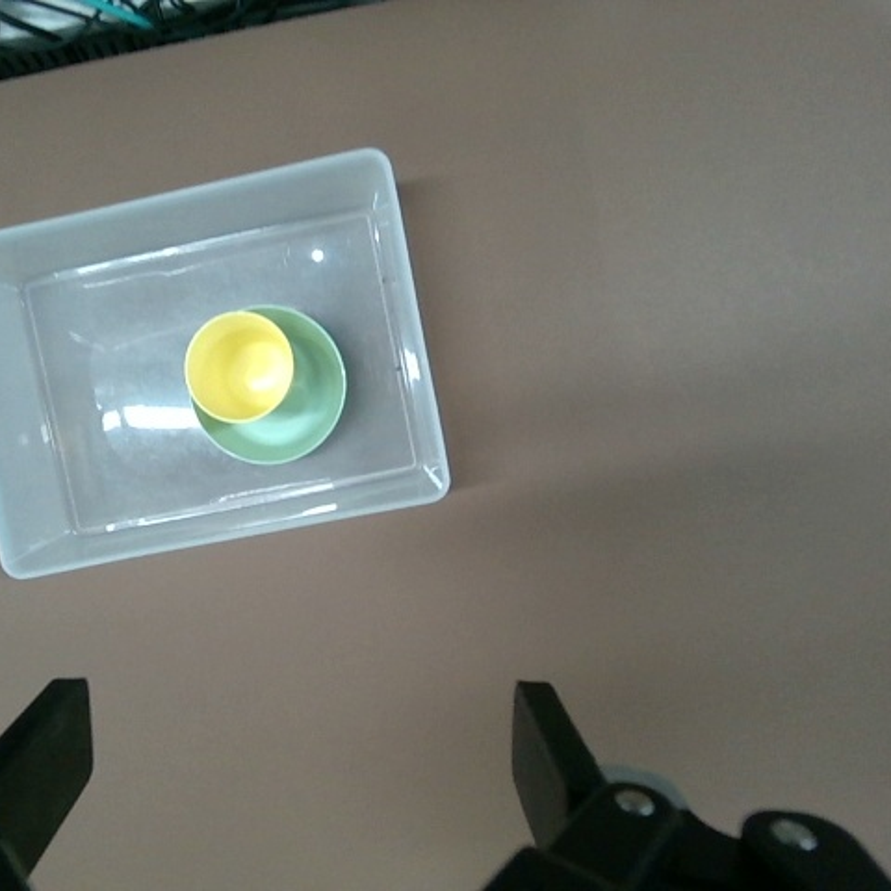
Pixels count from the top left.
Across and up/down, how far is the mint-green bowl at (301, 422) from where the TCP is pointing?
25 millimetres to the left, then 52 millimetres up.
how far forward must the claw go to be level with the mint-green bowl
386 millimetres.
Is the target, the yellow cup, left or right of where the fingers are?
Left.
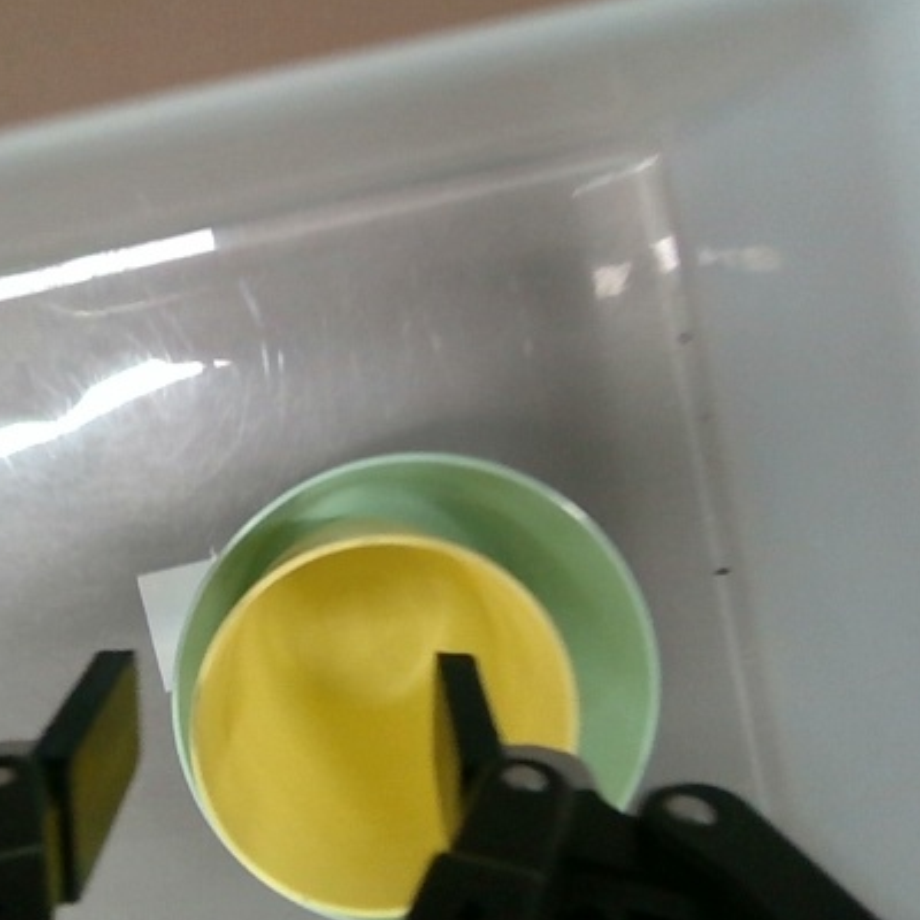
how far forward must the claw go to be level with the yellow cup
78 millimetres.
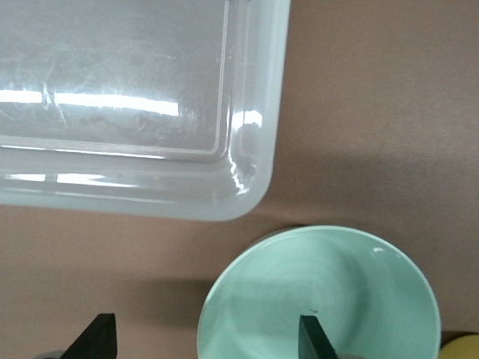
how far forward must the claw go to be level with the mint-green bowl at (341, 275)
36 millimetres.
